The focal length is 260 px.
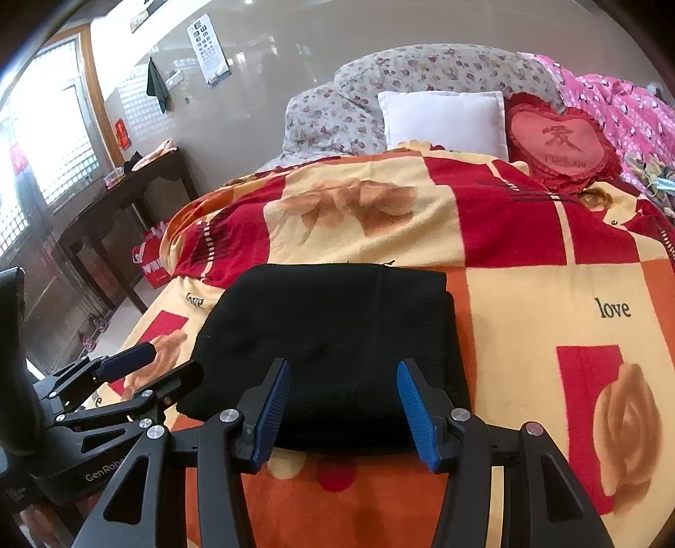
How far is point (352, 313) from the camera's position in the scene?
0.186m

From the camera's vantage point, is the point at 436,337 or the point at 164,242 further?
the point at 164,242

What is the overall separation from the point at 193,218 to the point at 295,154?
51.6 cm

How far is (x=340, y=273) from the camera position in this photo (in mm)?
200

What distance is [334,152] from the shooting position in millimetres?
802

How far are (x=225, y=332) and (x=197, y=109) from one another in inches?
66.61

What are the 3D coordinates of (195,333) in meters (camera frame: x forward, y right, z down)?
(0.288, -0.179, 0.042)

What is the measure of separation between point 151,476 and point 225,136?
1.691 meters

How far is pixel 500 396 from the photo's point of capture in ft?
0.517

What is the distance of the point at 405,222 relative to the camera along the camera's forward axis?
27.2 cm

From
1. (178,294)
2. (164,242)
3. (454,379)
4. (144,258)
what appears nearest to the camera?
(454,379)

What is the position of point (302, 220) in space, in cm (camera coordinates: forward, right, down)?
(32.5, -4.7, -10.2)

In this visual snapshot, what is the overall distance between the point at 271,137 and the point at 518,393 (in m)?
1.495

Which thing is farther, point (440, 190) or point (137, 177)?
point (137, 177)

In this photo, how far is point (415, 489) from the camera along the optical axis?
12.9cm

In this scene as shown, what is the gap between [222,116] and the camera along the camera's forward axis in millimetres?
1134

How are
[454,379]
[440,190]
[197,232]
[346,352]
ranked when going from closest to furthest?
[454,379] → [346,352] → [440,190] → [197,232]

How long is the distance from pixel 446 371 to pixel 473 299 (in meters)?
0.113

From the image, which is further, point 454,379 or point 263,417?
point 454,379

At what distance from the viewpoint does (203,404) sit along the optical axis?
0.157 meters

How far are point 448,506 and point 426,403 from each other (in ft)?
0.142

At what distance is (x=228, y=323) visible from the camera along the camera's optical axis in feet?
0.663

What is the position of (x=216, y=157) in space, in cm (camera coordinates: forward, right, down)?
(134.1, -77.5, -90.3)
